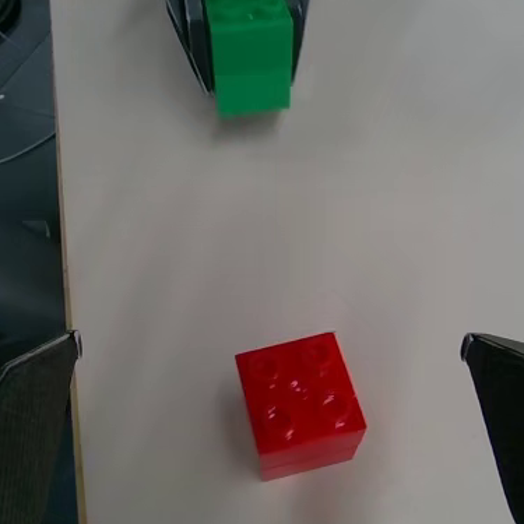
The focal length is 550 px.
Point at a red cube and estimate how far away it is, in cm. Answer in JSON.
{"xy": [299, 404], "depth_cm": 15.1}
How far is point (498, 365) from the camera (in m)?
0.091
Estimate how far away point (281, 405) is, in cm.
15.1
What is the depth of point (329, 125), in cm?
24.7
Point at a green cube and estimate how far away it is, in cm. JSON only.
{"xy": [252, 46], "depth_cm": 21.6}
